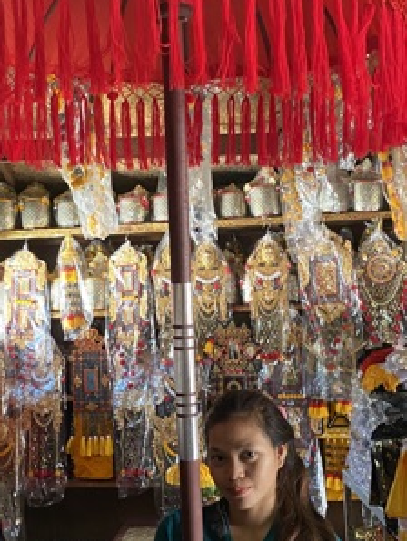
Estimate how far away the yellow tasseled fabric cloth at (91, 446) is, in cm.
452.0
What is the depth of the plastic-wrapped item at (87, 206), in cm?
423.4
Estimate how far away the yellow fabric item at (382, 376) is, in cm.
276.2
